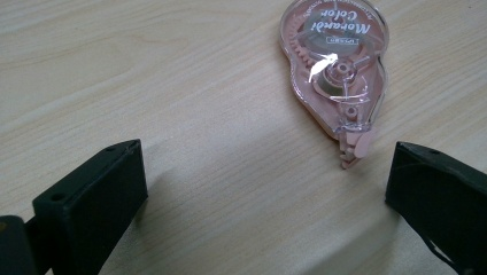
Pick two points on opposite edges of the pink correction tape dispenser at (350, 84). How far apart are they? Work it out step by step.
True size ≈ 4.0 cm
Endpoints: (292, 84), (385, 84)
Size in the image = 385 - 292 = 93 px
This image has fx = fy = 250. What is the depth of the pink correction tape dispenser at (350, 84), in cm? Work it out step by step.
Depth = focal length * true size / size in the image = 250 * 4.0 / 93 = 10.8 cm
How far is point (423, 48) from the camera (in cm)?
13.1
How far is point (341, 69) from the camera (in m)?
0.108
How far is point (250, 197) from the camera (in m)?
0.098
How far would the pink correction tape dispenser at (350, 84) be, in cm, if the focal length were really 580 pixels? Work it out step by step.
Depth = focal length * true size / size in the image = 580 * 4.0 / 93 = 24.9 cm
